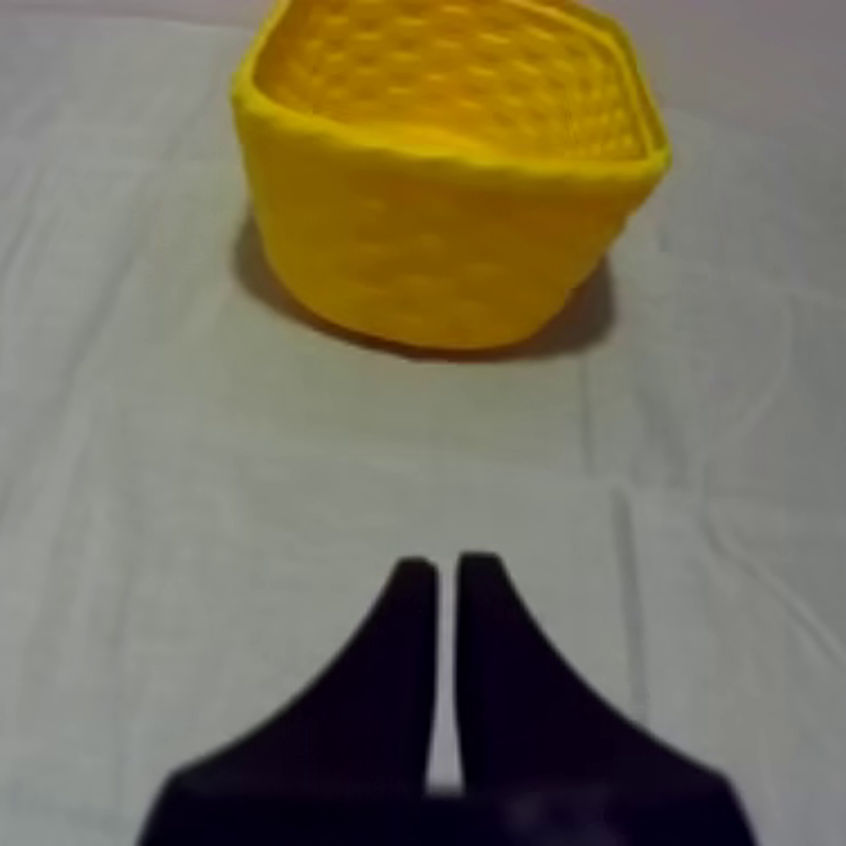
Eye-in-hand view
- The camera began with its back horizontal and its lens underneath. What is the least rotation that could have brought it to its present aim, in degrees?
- 43°
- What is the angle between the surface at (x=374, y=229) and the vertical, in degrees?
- 10°
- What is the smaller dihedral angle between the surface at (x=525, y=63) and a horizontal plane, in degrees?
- 80°
